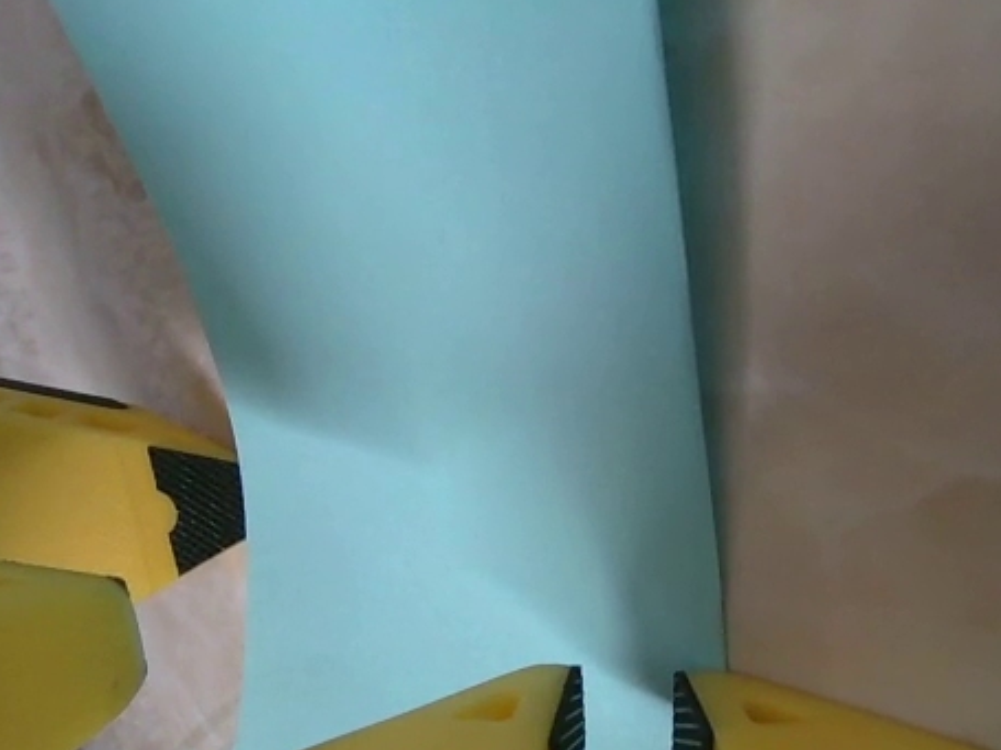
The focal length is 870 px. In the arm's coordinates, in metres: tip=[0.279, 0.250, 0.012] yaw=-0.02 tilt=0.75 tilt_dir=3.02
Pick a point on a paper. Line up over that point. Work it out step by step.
Paper: pixel (375, 60)
Where the gripper would land: (651, 694)
Gap right in the image ≈ -0.039 m
Gap up in the image ≈ 0.065 m
Image right, in the arm's axes = (cos(yaw), sin(yaw)) = (cos(-0.02), sin(-0.02)) = (1.000, -0.020)
Image up, in the arm's axes = (-sin(yaw), cos(yaw)) = (0.020, 1.000)
Move = gap right · image right + gap up · image up = -0.039 · (1.000, -0.020) + 0.065 · (0.020, 1.000) = (-0.038, 0.066) m
New position = tip + move = (0.279, 0.250) + (-0.038, 0.066) = (0.241, 0.316) m
Length of the move = √((-0.038)² + 0.066²) = 0.076 m
Lined up before the move (within 0.02 m)? 0.076 ≥ 0.02, so no
